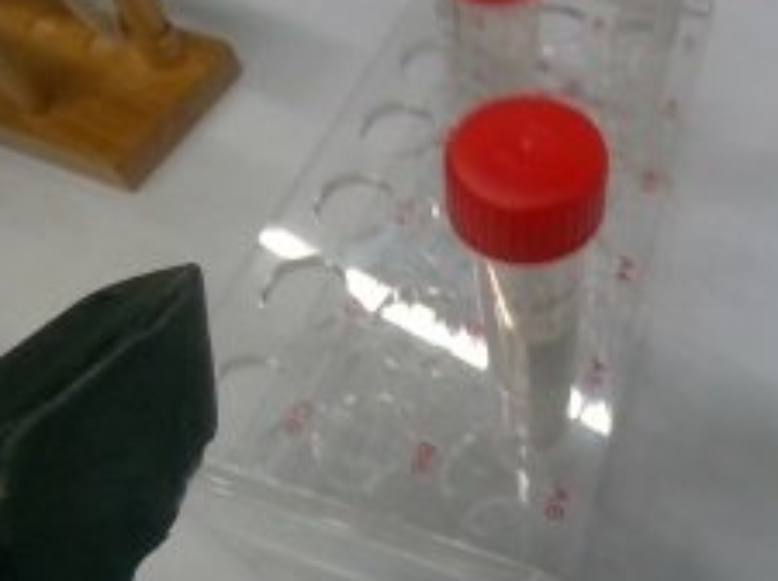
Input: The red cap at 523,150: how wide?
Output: 1.9 centimeters
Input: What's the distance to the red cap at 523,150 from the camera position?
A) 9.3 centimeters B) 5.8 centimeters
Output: A
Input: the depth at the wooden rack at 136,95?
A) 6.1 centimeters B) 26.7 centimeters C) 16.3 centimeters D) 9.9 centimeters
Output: B
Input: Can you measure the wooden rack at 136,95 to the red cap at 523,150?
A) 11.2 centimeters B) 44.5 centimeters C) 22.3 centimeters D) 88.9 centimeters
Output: C
